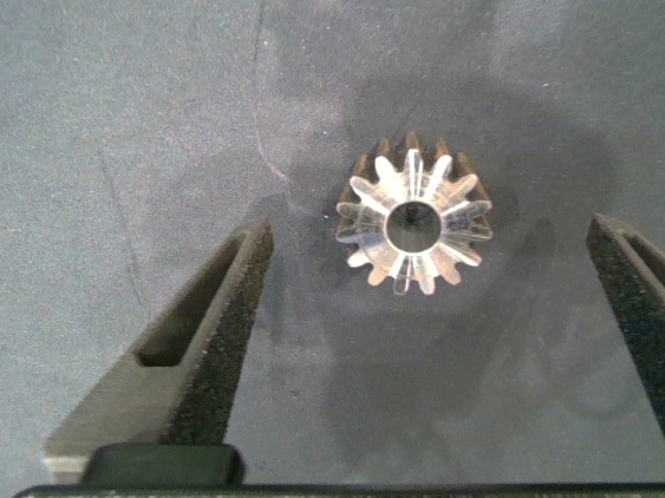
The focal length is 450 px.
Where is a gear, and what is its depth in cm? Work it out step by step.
Position in the image: (414, 223)
Edges: (389, 275), (447, 149)
Size in the image = sqrt((447 - 389)**2 + (275 - 149)**2) = 139 px
Physical size ~ 3.8 cm
Depth = focal length * physical size / size in the image = 450 * 3.8 / 139 = 12.3 cm
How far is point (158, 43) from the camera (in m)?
0.13
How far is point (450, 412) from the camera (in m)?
0.18
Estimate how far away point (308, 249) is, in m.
0.15
